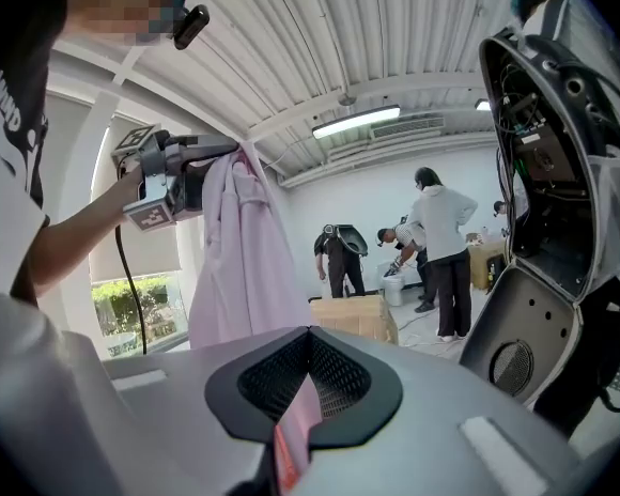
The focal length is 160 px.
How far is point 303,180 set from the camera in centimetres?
298.8

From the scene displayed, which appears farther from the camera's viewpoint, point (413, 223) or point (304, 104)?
point (304, 104)

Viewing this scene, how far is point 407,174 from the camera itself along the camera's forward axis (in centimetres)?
249.4

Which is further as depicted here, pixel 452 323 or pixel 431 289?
pixel 431 289

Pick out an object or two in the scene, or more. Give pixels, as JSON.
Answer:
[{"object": "cloth", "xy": [244, 261]}]

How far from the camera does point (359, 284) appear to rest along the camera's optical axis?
195.6 centimetres

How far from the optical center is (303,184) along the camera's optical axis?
3210mm

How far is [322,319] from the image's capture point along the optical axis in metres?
0.897

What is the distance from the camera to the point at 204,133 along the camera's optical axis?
1.400 m

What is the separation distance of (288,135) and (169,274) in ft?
7.731

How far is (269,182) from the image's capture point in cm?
271.1

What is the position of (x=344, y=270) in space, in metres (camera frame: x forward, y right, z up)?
(1.862, 0.409, -0.271)

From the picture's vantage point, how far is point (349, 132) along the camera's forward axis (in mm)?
2243

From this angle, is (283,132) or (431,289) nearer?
(431,289)

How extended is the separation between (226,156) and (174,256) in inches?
58.00

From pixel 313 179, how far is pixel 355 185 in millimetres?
840

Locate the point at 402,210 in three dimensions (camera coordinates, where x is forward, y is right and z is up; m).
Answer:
(2.552, 1.612, 0.666)

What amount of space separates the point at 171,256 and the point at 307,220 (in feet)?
7.876
